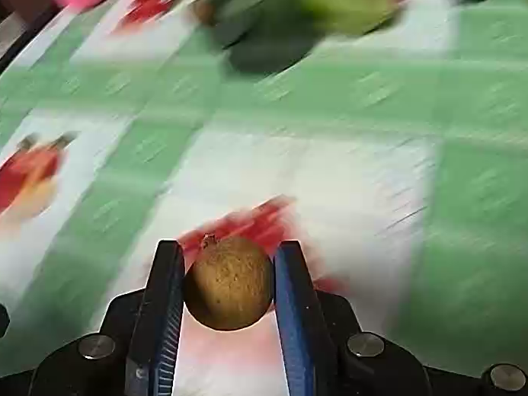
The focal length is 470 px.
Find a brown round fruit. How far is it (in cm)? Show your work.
Position in the image: (230, 282)
Opposite edges: (228, 237), (228, 330)
Span in pixels = 330 − 237 = 93 px
Real span ≈ 2.4 cm
Depth = focal length × real span / span in pixels = 470 × 2.4 / 93 = 12.1 cm
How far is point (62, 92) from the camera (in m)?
0.387
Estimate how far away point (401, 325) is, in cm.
15.6
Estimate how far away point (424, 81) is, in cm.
22.7
